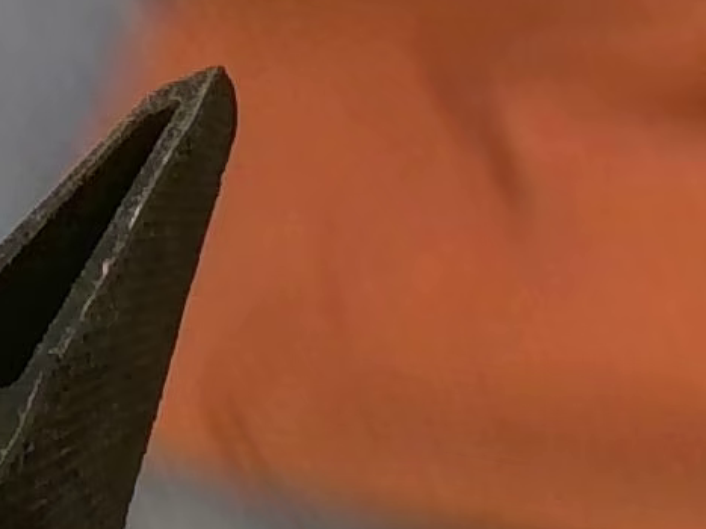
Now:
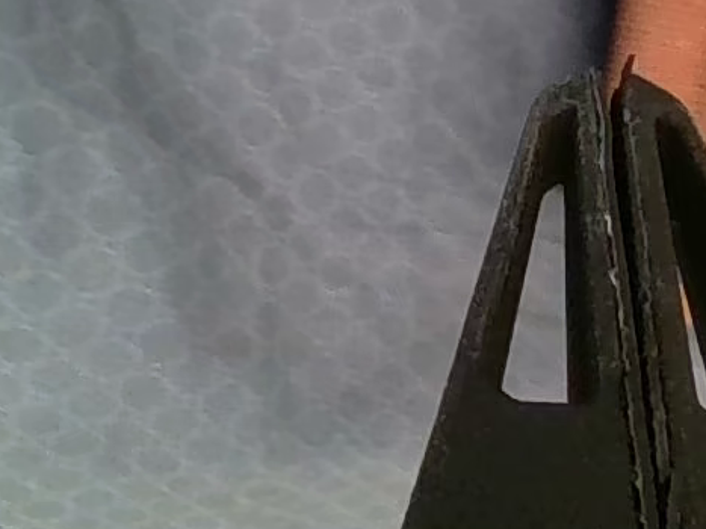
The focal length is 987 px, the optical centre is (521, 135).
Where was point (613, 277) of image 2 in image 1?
on the gripper
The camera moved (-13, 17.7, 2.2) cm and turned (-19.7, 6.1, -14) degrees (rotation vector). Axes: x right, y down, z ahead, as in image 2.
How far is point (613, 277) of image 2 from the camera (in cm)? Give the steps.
Same point in image 1: it moves with the camera, so can't triangulate
Estimated depth ≈ 9.2 cm
